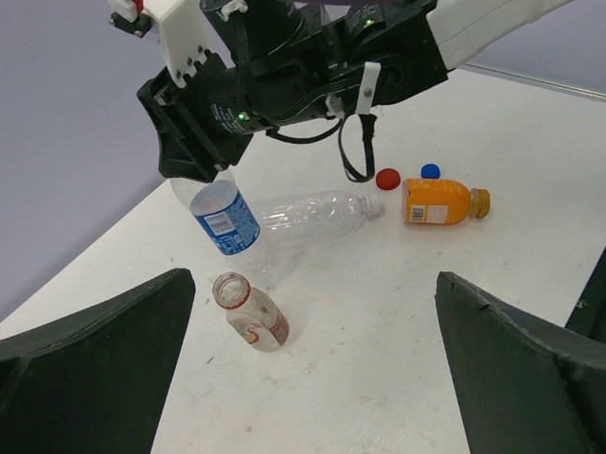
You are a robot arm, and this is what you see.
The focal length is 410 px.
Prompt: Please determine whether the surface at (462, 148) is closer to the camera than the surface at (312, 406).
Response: No

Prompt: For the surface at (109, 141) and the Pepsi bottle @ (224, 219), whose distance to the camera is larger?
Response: The surface at (109, 141) is farther.

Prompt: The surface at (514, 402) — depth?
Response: The surface at (514, 402) sits about 8.3 cm away.

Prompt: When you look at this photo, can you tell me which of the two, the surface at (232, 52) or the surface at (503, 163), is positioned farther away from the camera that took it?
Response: The surface at (503, 163), by depth.

